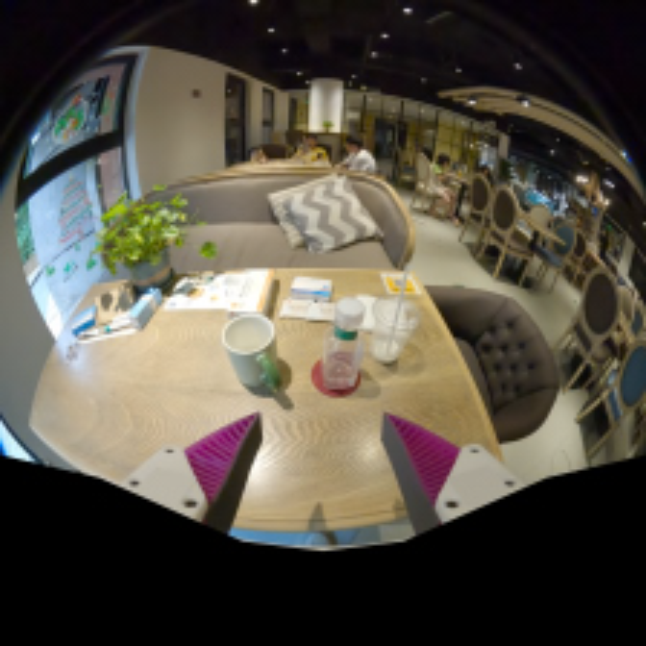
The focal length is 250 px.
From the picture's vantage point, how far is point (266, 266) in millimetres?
1140

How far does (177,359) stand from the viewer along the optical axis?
44.8 centimetres

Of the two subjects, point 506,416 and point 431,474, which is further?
point 506,416

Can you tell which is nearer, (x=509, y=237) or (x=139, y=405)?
(x=139, y=405)

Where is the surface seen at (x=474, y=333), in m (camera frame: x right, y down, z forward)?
(0.581, 0.042, 0.847)

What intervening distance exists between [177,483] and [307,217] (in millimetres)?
1291

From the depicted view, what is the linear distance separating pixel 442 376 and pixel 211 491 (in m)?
0.478

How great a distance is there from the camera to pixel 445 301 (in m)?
0.840

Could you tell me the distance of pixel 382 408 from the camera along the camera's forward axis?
0.405m

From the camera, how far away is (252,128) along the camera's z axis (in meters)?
3.541

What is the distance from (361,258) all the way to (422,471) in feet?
3.835

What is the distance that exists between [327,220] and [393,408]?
1.046 m

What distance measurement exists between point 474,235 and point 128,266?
3.966 metres

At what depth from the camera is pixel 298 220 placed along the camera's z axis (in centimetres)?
123.6

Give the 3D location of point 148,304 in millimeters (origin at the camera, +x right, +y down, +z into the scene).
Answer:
(-435, -45, 516)

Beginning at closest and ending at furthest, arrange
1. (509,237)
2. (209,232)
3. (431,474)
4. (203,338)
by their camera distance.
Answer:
(431,474)
(203,338)
(209,232)
(509,237)

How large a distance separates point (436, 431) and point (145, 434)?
1.656ft

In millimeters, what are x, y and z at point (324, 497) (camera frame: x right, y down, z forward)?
(1, 246, 291)

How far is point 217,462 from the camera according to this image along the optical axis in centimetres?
9.2

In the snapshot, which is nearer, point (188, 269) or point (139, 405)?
point (139, 405)

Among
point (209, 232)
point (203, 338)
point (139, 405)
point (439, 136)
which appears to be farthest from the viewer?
point (439, 136)

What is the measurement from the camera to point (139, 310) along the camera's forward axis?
48.8cm

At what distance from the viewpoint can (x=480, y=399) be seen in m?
0.413
